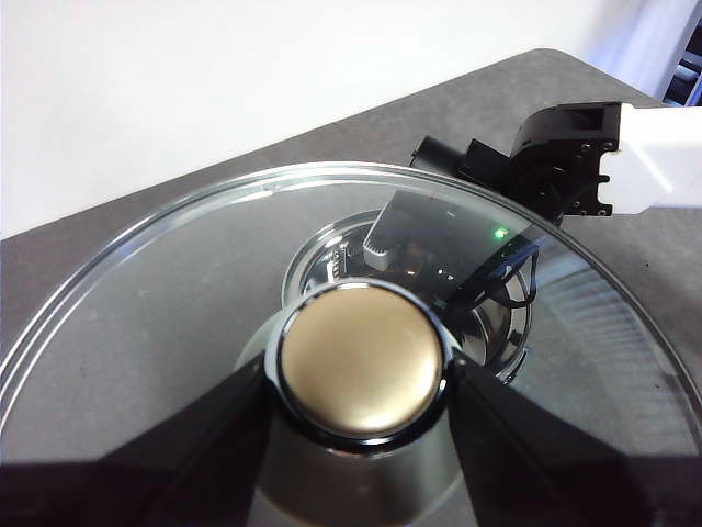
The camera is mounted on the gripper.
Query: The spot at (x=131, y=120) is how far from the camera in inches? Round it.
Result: The camera is 28 inches from the spot at (x=131, y=120).
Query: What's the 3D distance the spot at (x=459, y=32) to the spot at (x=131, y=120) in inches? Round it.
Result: About 25 inches, straight-line.
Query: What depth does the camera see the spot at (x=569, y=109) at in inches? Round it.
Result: Its depth is about 14 inches.
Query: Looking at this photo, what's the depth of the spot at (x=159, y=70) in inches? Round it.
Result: The camera is 27 inches from the spot at (x=159, y=70).
